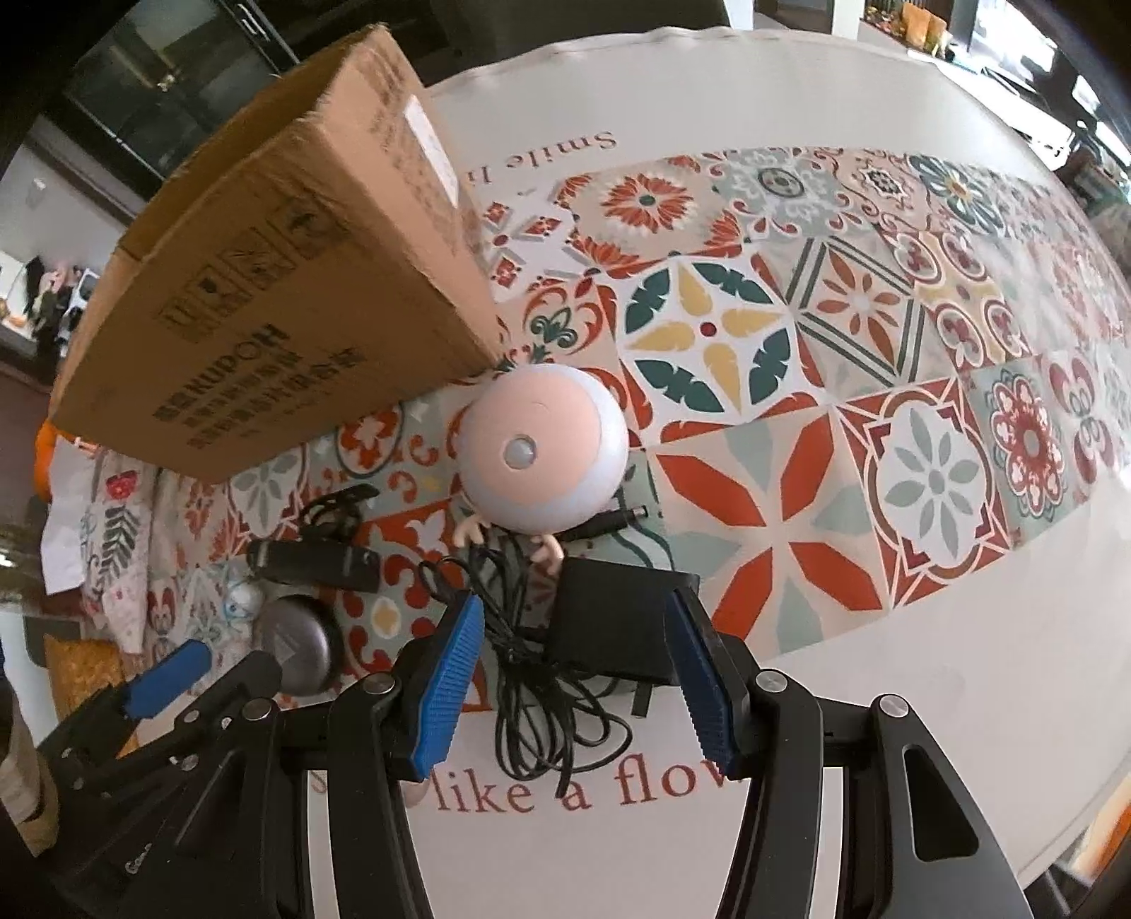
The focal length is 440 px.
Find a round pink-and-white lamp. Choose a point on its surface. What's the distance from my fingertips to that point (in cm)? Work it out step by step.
Where the fingertips would meet: pixel (575, 607), depth: about 12.9 cm
Round pink-and-white lamp: pixel (541, 449), depth: about 15.9 cm
Ahead = object depth - fingertip depth = 15.9 - 12.9 = 3.0 cm
Right of the fingertips: about -1.2 cm
Down from the fingertips: about -5.0 cm
Total distance = sqrt(ahead^2 + right^2 + down^2) = sqrt(3.0^2 + (-1.2)^2 + (-5.0)^2) = 6.0 cm
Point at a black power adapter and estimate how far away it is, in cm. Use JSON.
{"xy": [616, 626], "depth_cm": 14.7}
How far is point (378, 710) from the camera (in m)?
0.07
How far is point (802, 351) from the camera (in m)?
0.18
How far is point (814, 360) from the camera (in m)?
0.18
